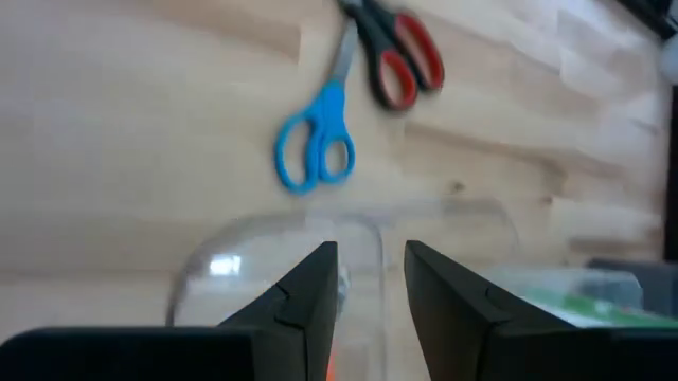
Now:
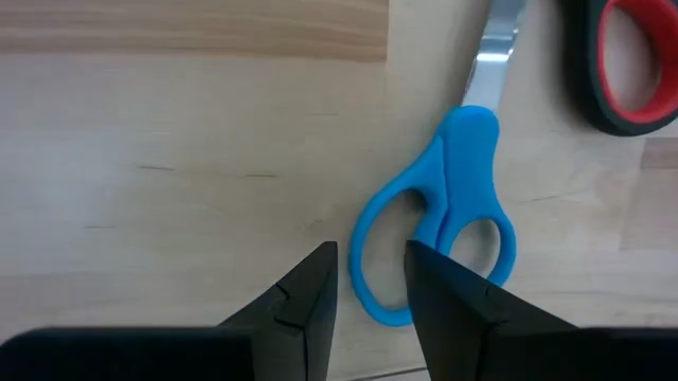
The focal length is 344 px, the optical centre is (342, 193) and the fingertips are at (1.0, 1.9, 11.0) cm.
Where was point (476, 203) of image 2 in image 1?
[336, 129]
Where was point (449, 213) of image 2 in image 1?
[324, 134]
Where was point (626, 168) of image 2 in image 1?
[399, 132]
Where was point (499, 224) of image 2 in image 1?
[347, 143]
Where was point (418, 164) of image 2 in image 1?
[311, 106]
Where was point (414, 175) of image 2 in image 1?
[309, 110]
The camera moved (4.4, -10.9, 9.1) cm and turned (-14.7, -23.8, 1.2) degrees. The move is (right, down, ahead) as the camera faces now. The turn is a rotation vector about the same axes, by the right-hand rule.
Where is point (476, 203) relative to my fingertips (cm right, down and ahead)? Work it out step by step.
Match in image 1: (336, 129)
Lens distortion: small
Corrected for the turn = (336, 129) rotated by (14.7, 23.8, -1.2) degrees = (491, 17)
Shift in y = 17 - 203 = -186 px
Pixels from centre = 17 - 193 = -176 px
Depth = (focal length × move down - pixels from centre × move ahead) / shift = (344 × (-10.9) - (-176) × 9.1) / (-186) = (-3749.6 - (-1601.6)) / (-186) = -2148 / (-186) = 11.5 cm
Right of the camera = (x - centre x) × depth / focal length = (476 - 342) × 11.5 / 344 = 4.5 cm
Down from the camera = (y - centre y) × depth / focal length = (203 - 193) × 11.5 / 344 = 0.3 cm
Offset = (right, down, depth) - fingertips = (4.5, 0.3, 11.5) - (1.0, 1.9, 11.0) = (3.5, -1.6, 0.5) cm
Would the fingertips close on that exact spot? maybe
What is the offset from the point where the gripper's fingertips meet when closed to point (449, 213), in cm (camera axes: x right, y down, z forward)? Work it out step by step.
Match in image 1: (324, 134)
Lens distortion: small
Corrected for the turn = (324, 134) rotated by (14.7, 23.8, -1.2) degrees = (476, 26)
Shift in y = 26 - 213 = -187 px
Pixels from centre = 26 - 193 = -167 px
Depth = (focal length × move down - pixels from centre × move ahead) / shift = (344 × (-10.9) - (-167) × 9.1) / (-187) = (-3749.6 - (-1519.7)) / (-187) = -2229.9 / (-187) = 11.9 cm
Right of the camera = (x - centre x) × depth / focal length = (449 - 342) × 11.9 / 344 = 3.7 cm
Down from the camera = (y - centre y) × depth / focal length = (213 - 193) × 11.9 / 344 = 0.7 cm
Offset = (right, down, depth) - fingertips = (3.7, 0.7, 11.9) - (1.0, 1.9, 11.0) = (2.7, -1.2, 0.9) cm
Would the fingertips close on that exact spot? maybe
